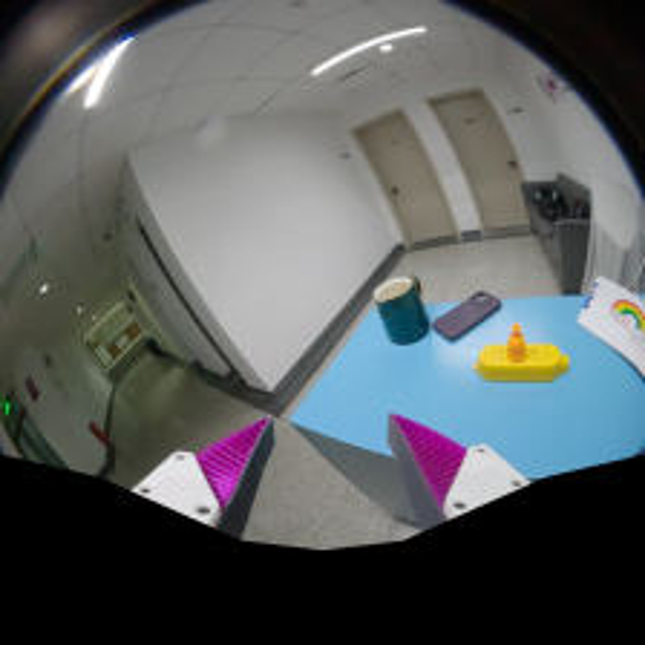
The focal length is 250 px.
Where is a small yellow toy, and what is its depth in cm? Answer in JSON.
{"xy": [519, 352], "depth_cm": 28.8}
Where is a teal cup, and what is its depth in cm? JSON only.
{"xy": [401, 309], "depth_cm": 48.0}
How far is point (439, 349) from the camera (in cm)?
45.5
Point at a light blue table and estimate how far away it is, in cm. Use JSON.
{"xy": [433, 390], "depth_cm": 38.4}
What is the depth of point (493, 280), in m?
1.920
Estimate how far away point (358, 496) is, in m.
1.019
